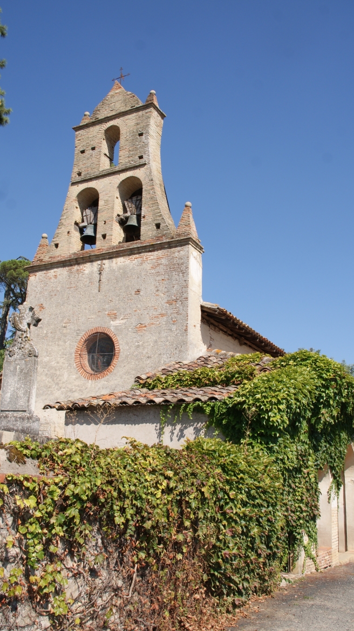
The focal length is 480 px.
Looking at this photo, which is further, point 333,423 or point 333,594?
point 333,423

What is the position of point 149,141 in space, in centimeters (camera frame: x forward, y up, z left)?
(1403, 502, 79)

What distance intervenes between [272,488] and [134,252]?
766cm

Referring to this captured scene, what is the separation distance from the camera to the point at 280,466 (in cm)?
792

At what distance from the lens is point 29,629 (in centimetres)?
388

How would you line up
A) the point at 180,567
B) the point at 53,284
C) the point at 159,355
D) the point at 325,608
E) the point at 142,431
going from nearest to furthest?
the point at 180,567
the point at 325,608
the point at 142,431
the point at 159,355
the point at 53,284

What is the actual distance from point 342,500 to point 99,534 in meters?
10.2

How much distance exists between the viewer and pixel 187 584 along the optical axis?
5.59 m

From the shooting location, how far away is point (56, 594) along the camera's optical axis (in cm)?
412

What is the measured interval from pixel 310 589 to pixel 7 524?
21.0 feet

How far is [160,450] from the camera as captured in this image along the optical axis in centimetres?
597

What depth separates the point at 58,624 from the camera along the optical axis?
163 inches

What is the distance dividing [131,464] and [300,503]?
4479mm

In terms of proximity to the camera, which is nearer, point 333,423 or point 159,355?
point 333,423

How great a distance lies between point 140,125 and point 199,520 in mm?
11891

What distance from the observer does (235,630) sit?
5760 millimetres

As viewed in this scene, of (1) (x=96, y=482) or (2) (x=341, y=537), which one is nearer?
(1) (x=96, y=482)

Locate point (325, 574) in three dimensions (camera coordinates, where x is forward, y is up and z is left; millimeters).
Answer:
(9729, -5228, -2990)

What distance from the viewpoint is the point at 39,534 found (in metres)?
3.92

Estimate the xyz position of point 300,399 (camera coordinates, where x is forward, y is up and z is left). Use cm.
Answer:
(836, -145, -213)

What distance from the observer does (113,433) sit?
9.36 m

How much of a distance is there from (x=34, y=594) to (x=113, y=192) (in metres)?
11.7

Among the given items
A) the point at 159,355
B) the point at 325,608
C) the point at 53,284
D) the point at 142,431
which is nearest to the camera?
the point at 325,608
